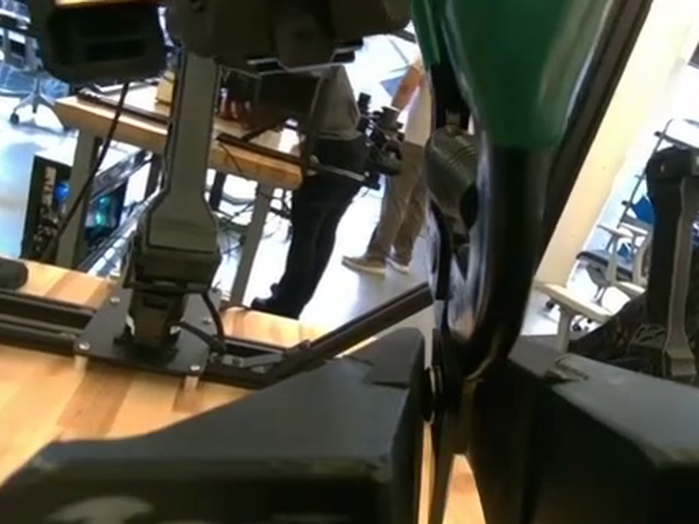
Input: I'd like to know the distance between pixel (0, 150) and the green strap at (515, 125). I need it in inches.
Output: ~164.6 in.
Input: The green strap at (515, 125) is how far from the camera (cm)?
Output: ~5.7 cm.
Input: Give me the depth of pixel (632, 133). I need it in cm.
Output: ~419.9 cm.
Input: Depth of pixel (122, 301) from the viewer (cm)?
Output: ~62.9 cm.
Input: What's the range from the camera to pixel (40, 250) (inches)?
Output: ~92.9 in.
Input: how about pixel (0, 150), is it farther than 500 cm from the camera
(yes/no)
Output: No.
